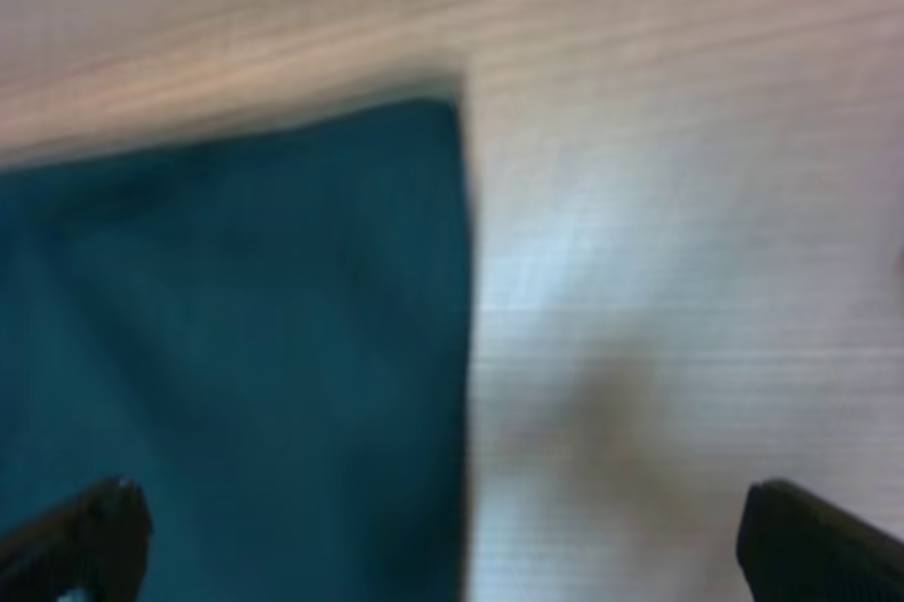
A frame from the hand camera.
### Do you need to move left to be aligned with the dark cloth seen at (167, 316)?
Yes.

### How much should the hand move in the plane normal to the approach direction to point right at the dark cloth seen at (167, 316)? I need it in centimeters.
Left 11.5 centimeters, then down 5.2 centimeters.

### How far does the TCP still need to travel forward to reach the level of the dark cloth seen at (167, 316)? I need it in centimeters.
15.9 centimeters.

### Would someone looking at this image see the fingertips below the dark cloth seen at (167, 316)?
Yes.

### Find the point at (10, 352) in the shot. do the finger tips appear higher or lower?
Lower.

